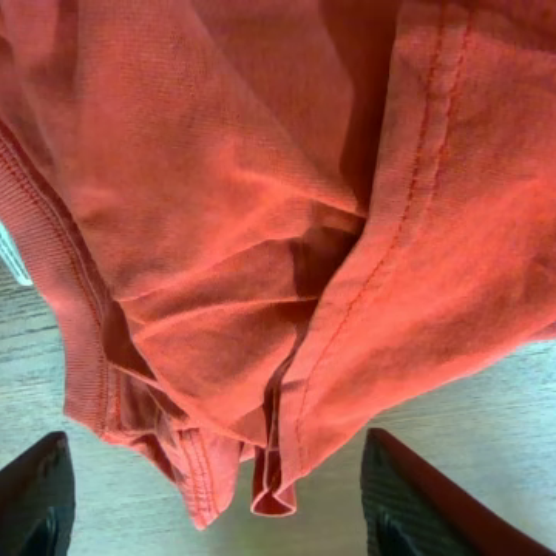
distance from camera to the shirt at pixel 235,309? Approx. 148 mm.
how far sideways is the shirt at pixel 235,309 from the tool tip 5 mm right.
